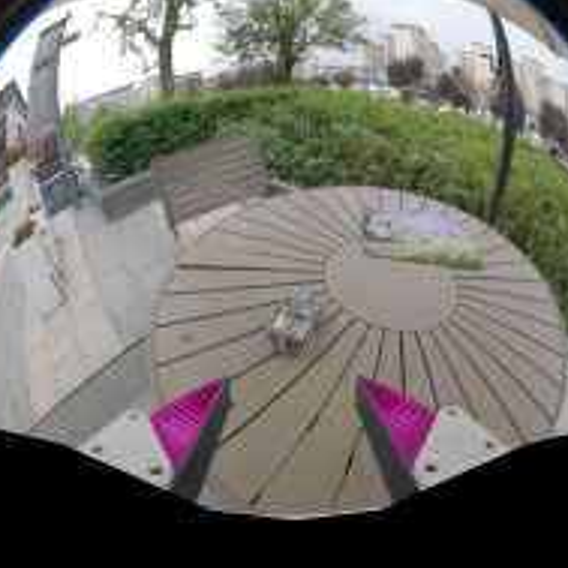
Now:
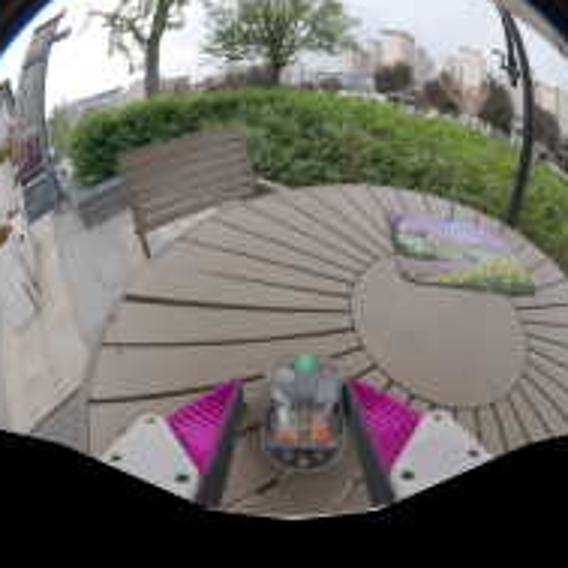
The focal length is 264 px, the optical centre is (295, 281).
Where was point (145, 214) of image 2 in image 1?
[177, 209]
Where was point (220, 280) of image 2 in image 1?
[243, 254]
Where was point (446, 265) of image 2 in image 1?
[400, 246]
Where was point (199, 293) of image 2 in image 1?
[230, 262]
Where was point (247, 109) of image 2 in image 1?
[261, 109]
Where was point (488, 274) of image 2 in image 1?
[436, 253]
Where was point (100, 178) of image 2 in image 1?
[121, 175]
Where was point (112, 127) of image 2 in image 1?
[131, 127]
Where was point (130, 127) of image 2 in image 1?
[149, 127]
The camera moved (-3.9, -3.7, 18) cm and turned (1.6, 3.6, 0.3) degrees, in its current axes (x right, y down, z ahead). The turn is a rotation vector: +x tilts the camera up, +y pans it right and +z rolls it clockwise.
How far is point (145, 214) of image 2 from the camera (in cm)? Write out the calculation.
Match in image 1: (177, 209)
Lens distortion: too large to triangulate
Estimated depth: about 77.8 cm
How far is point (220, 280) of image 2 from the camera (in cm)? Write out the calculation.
Match in image 1: (243, 254)
Lens distortion: small
With the camera's turn undone = (243, 254) rotated by (-1.6, -3.6, -0.3) degrees = (226, 261)
Shift in y = 261 - 280 = -19 px
Pixels from centre = 261 - 281 = -20 px
Depth = (focal length * move down - pixels from centre * move ahead) / shift = (264 * (-3.7) - (-20) * 18) / (-19) = (-976.8 - (-360)) / (-19) = -616.8 / (-19) = 32.5 cm
